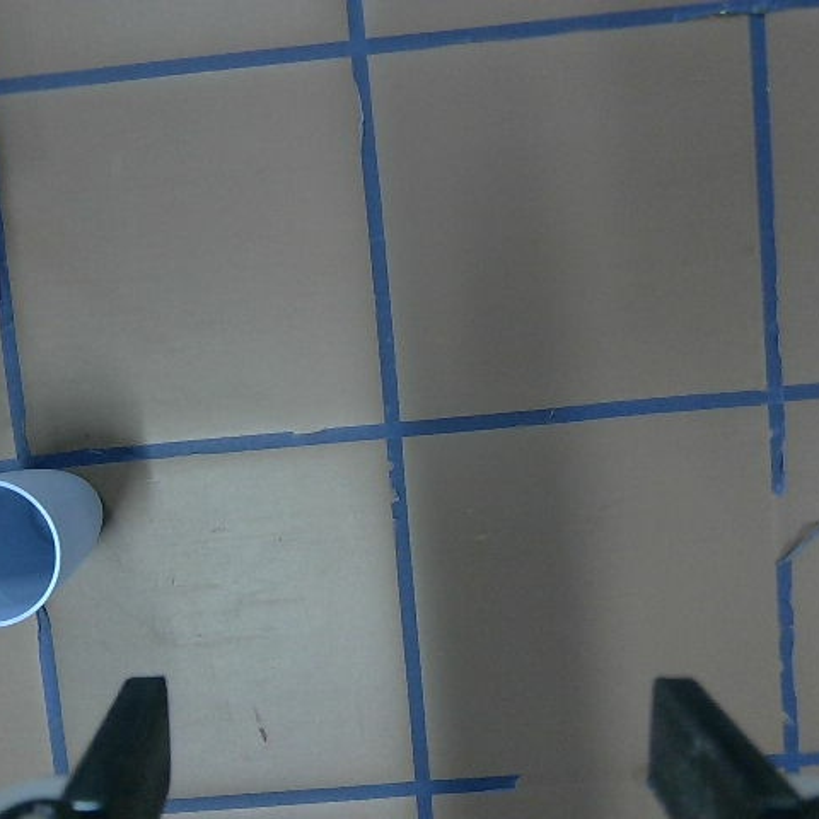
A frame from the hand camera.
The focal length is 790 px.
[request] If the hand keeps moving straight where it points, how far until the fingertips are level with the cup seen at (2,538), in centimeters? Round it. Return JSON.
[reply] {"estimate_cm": 33}
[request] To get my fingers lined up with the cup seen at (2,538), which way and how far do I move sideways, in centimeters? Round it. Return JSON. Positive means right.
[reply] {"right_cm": -23}
